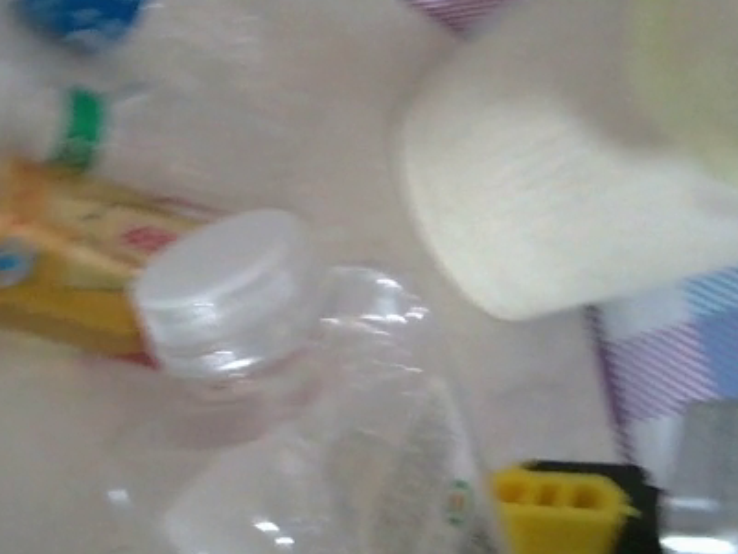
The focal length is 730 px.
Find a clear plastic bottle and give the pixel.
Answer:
(341, 532)

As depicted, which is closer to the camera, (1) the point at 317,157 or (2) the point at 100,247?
(2) the point at 100,247

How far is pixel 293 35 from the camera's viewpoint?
1.697 ft

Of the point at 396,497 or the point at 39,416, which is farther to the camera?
the point at 39,416

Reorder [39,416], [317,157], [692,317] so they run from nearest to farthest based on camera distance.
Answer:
[39,416] → [317,157] → [692,317]

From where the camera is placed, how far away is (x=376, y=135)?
21.85 inches

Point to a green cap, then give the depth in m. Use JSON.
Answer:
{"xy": [80, 129], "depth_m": 0.299}

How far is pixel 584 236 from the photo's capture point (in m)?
0.493

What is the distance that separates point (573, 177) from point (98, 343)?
31.7 centimetres

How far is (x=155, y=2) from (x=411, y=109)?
0.719 feet

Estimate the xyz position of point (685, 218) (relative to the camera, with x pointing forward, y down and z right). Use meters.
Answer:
(0.457, -0.035, 0.192)

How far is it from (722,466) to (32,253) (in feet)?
0.720

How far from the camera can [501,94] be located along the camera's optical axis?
1.651 ft

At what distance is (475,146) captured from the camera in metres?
0.514

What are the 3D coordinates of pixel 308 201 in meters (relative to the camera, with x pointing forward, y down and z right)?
(0.468, -0.048, -0.040)

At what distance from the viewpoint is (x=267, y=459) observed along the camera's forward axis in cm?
15.1

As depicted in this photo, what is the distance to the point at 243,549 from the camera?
0.496ft

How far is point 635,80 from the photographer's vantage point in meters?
0.417

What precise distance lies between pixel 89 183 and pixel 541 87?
1.018ft
